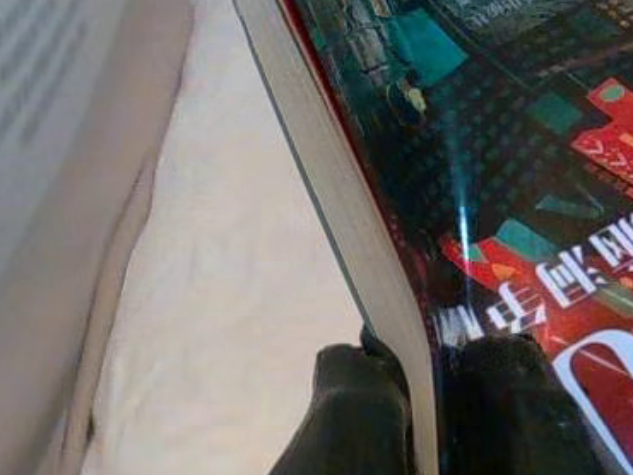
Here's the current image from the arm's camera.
The surface at x=266, y=311 lies at roughly 45.8 centimetres from the camera.
In this photo, of the surface at x=17, y=123 and the surface at x=84, y=392, the more distant one is the surface at x=17, y=123.
From the viewpoint of this photo, the surface at x=112, y=277 is 53.2 centimetres away.
